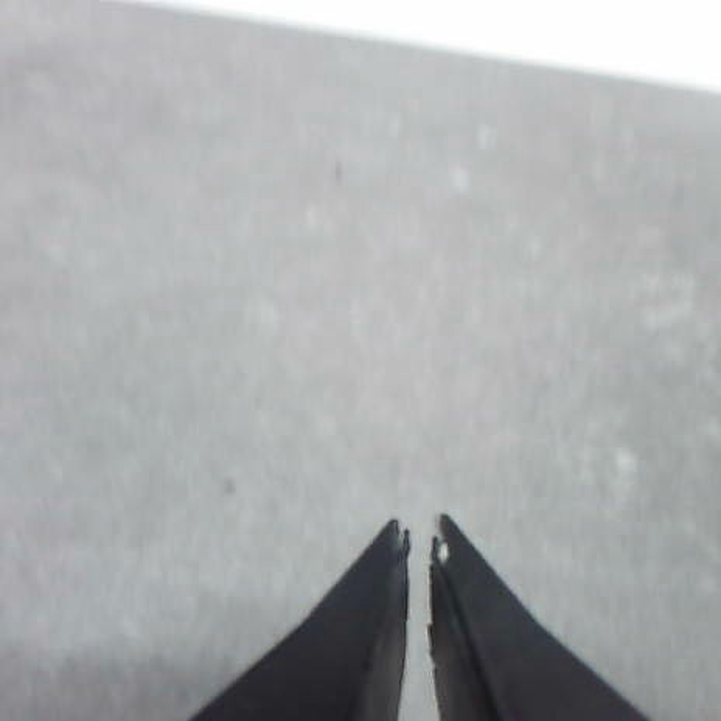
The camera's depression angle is 40 degrees.
